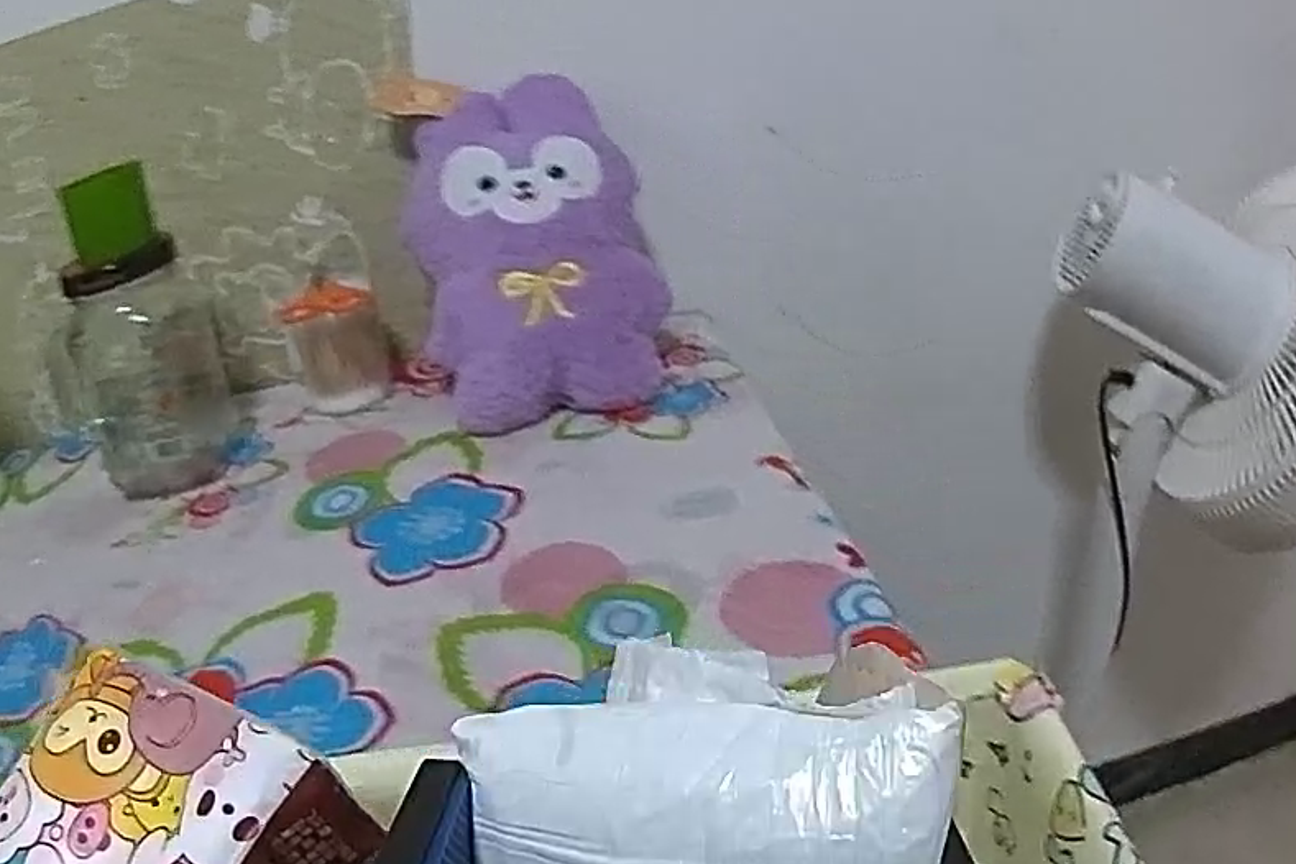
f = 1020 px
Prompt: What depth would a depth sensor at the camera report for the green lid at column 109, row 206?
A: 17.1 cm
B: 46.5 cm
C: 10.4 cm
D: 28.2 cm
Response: B: 46.5 cm

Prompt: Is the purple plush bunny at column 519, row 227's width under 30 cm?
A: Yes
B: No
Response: A: Yes

